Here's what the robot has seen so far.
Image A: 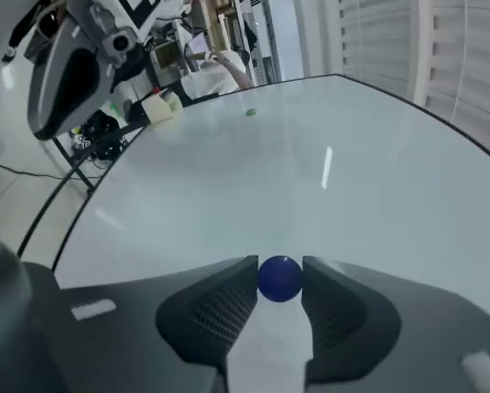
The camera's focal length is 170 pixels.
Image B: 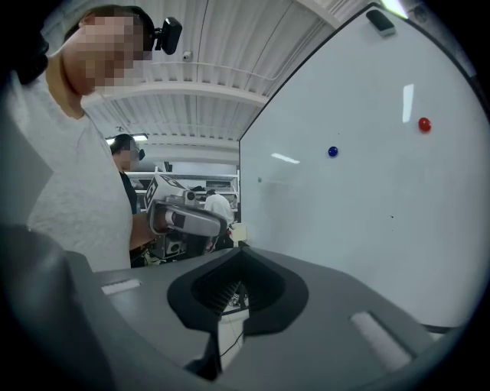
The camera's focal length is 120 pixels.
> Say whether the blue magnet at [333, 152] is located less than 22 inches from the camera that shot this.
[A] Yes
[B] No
[A]
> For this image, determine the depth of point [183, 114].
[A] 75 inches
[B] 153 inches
[A]
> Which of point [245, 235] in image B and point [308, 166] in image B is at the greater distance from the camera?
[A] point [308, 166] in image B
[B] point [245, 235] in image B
[B]
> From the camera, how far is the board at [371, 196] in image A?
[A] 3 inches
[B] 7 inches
[B]
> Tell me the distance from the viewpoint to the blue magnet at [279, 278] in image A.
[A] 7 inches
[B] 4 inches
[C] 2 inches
[B]
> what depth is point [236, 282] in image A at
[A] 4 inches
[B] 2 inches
[A]
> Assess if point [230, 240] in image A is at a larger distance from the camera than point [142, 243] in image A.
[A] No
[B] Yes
[A]
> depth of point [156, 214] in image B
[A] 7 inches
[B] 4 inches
[A]
